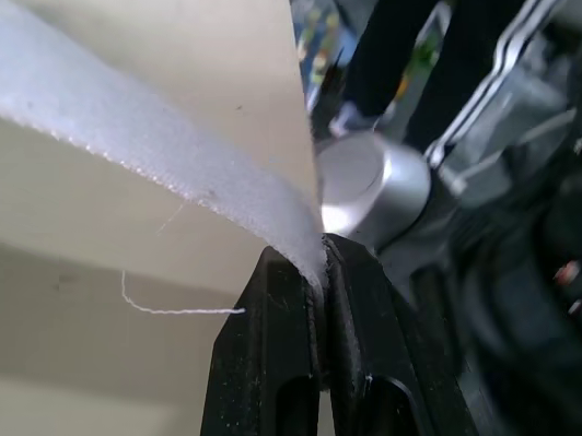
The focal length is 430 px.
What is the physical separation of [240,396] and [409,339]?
27 mm

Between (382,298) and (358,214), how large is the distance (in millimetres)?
262

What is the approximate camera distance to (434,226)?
32.1cm

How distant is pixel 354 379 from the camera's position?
6.3 centimetres

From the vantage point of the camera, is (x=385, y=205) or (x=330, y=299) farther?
(x=385, y=205)

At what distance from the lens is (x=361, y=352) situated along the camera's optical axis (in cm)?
6.3

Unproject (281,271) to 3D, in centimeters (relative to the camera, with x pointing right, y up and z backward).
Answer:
(-0.2, -0.9, -7.6)

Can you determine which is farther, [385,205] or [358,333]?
[385,205]

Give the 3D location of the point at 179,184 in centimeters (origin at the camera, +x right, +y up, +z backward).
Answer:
(-1.7, 0.5, -6.7)

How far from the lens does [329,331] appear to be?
0.075m

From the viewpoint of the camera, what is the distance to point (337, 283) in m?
0.075

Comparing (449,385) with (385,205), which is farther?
(385,205)

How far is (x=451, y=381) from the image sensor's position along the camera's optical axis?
0.064 metres

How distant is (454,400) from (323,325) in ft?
0.078

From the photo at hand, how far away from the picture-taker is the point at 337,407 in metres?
0.070

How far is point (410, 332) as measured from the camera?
0.069 metres

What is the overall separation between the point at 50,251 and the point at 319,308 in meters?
0.066

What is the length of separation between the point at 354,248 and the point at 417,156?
0.298 m

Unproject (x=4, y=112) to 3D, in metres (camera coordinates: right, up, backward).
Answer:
(-0.043, 0.016, -0.062)

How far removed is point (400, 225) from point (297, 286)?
0.278 metres

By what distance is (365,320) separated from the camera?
0.067 meters
